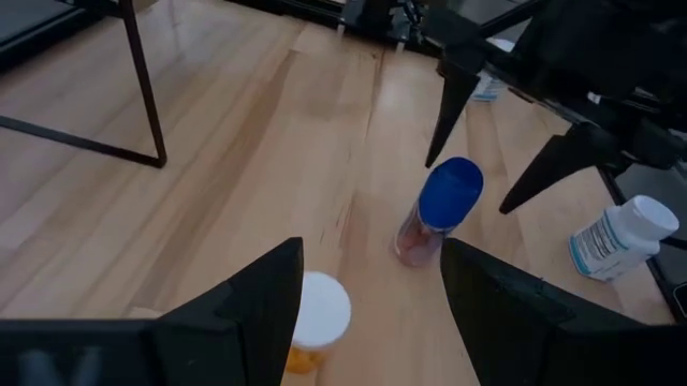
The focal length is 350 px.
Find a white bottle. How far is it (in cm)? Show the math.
Location: (614, 245)
Opposite edges: (605, 209), (639, 263)
Span in the image = √((639 − 605)² + (263 − 209)²) = 64 px
True span ≈ 5.6 cm
Distance = focal length × true span / span in the image = 350 × 5.6 / 64 = 30.6 cm
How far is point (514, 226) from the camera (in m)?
0.378
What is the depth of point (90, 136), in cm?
33.0
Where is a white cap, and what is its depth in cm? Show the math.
Location: (323, 321)
Opposite edges: (317, 349), (330, 277)
Span in the image = √((330 − 317)² + (349 − 277)²) = 73 px
True span ≈ 4.1 cm
Distance = focal length × true span / span in the image = 350 × 4.1 / 73 = 19.7 cm
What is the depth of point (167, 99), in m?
0.390
